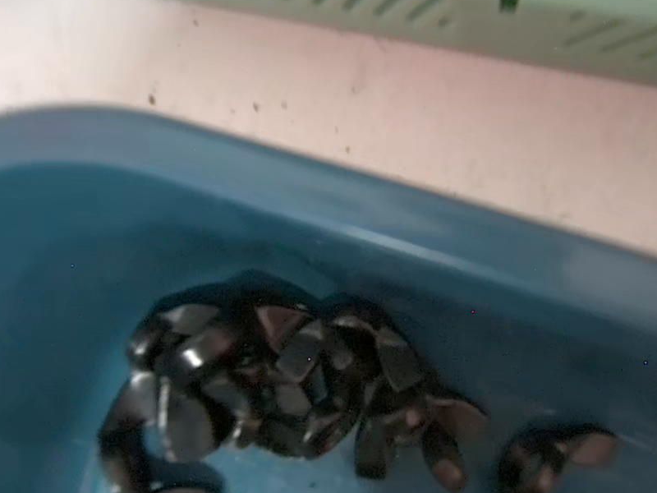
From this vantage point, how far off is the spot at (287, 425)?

Looking through the camera, the spot at (287, 425) is about 0.106 m away.

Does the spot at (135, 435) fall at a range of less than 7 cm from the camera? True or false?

False.

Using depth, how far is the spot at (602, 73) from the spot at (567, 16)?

The segment joining the spot at (602, 73) and the spot at (567, 16) has a length of 0.018 m.

